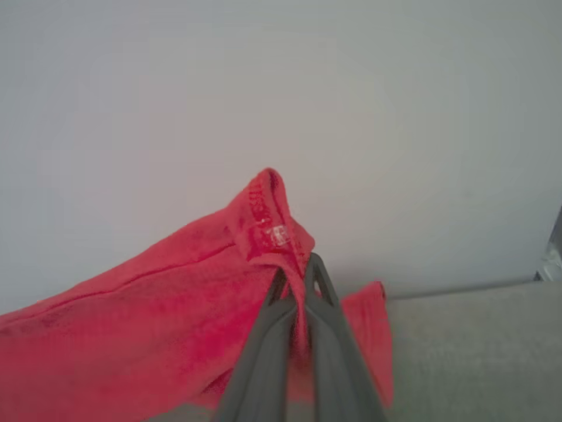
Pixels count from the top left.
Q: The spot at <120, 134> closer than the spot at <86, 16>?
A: Nope.
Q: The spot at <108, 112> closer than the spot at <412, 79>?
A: Nope.
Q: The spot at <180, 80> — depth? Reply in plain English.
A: 275mm or so.
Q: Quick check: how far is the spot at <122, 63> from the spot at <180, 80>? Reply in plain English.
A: Roughly 51mm in a straight line.
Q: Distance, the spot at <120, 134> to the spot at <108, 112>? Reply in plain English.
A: Best guess: 24mm.
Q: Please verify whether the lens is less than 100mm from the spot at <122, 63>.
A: Nope.
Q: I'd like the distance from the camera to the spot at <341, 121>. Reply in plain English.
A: Around 286mm.
